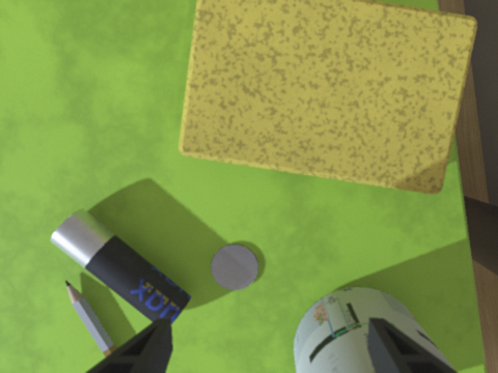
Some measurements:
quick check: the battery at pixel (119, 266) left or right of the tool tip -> left
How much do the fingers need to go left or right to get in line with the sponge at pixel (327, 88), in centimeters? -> right by 2.3cm
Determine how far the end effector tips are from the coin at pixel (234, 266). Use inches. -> about 3.1in
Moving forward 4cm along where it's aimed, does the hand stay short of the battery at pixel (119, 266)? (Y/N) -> Y
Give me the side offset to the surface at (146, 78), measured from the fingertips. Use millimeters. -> left by 60mm
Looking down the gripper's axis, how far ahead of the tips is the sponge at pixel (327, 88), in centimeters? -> about 4.4cm
